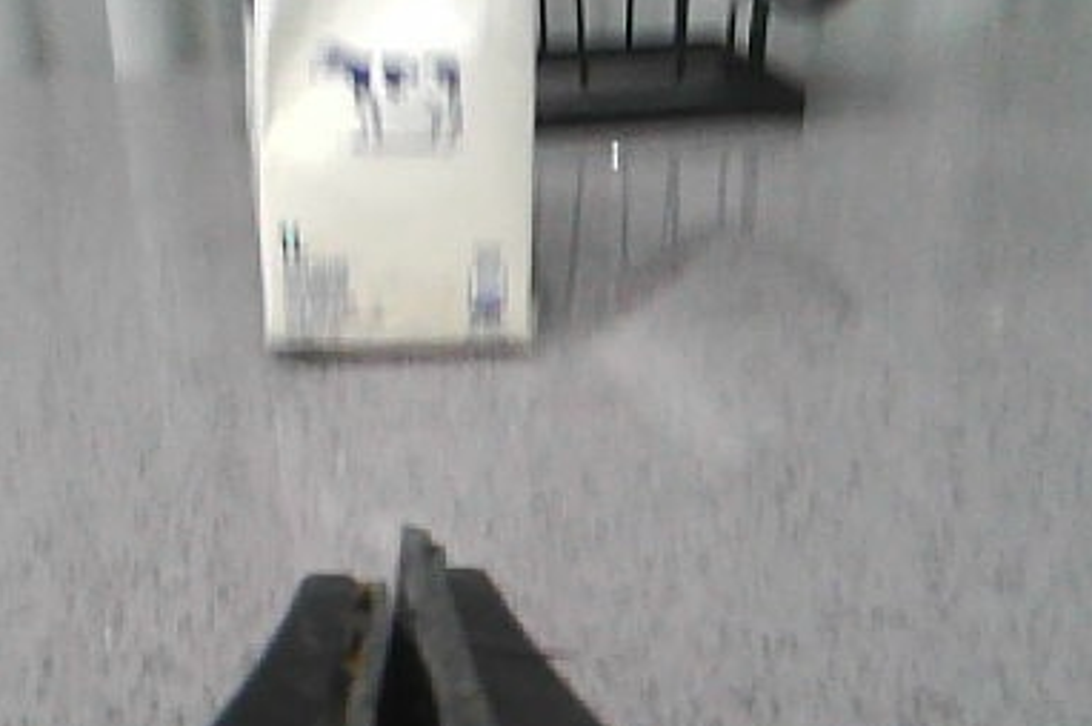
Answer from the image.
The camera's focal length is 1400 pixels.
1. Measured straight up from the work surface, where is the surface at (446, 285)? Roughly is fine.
2 cm
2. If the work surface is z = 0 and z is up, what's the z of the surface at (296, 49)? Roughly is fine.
9 cm
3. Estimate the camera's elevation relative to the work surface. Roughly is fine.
16 cm
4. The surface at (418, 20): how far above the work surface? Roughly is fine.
9 cm
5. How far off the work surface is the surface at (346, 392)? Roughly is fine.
0 cm
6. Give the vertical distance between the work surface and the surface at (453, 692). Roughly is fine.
10 cm
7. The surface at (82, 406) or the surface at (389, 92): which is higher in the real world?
The surface at (389, 92)
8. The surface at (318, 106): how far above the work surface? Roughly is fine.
7 cm
